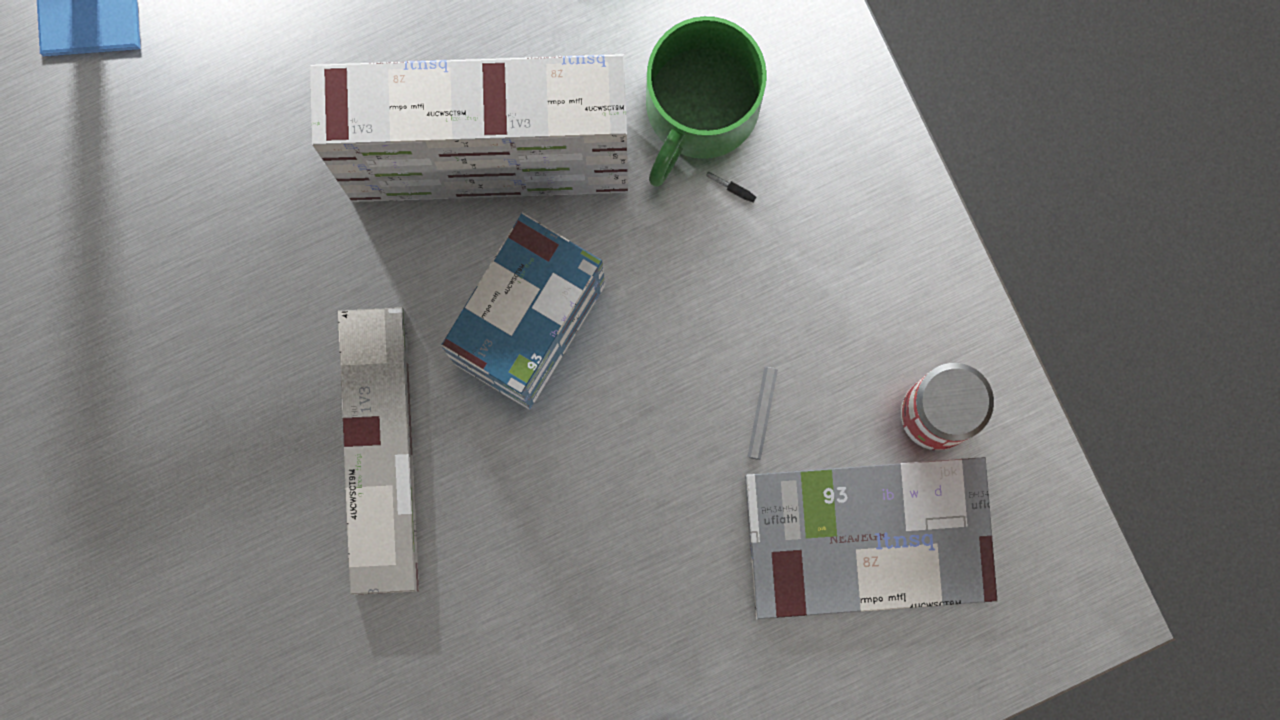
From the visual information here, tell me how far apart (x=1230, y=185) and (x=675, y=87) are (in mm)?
895

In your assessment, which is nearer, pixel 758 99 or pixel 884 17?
pixel 758 99

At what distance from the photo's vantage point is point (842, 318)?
2.299 meters

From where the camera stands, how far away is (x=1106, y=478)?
3.002 meters

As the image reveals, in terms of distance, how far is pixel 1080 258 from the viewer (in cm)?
301.9

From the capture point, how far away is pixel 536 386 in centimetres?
222.0

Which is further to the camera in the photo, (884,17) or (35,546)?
(884,17)

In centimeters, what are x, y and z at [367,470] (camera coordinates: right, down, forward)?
(-19.2, 7.8, 225.0)

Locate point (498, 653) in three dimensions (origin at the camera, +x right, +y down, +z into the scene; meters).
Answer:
(-0.101, 0.210, 2.279)

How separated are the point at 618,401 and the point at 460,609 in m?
0.187

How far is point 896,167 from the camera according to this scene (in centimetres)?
230.7

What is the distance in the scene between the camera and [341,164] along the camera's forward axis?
83.22 inches

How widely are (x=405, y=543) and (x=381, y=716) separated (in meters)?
0.130

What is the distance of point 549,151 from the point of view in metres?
2.087

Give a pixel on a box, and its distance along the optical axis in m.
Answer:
(378,451), 2.251 m

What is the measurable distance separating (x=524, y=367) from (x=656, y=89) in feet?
0.932

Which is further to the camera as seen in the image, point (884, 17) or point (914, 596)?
point (884, 17)

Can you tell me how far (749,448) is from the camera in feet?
7.500
